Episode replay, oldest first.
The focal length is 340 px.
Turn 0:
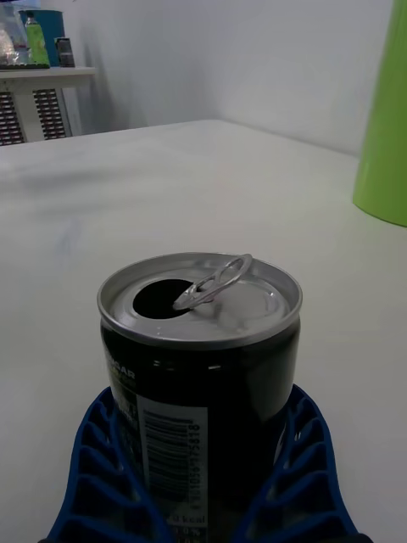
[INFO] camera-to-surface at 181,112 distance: 107.5 cm
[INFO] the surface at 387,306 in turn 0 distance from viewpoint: 24.3 cm
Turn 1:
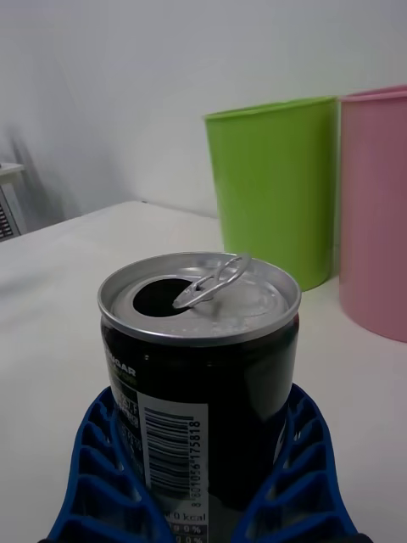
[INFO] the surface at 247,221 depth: 40.1 cm
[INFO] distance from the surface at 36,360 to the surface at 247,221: 29.5 cm
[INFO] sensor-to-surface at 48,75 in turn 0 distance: 122.1 cm
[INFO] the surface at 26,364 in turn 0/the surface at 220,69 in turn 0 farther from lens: the surface at 220,69 in turn 0
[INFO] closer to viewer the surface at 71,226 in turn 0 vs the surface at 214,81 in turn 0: the surface at 71,226 in turn 0
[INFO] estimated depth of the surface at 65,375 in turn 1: 35.3 cm
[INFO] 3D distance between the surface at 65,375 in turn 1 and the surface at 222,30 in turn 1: 56.9 cm
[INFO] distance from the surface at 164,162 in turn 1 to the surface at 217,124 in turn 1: 47.7 cm
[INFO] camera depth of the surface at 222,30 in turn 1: 53.8 cm
